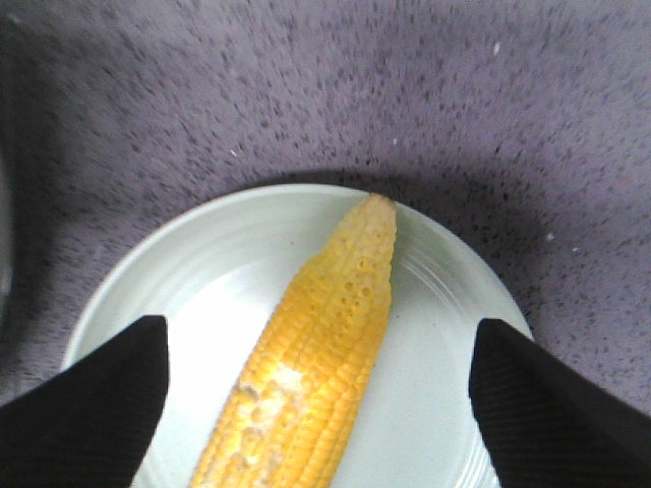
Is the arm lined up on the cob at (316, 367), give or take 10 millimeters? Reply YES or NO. NO.
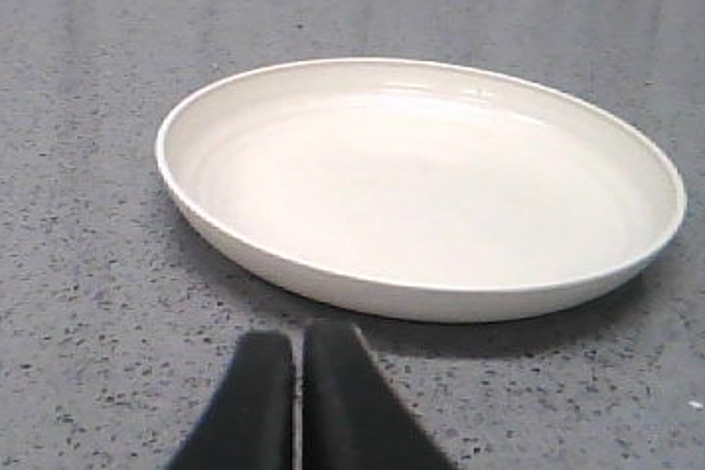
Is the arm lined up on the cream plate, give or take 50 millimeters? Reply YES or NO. NO.
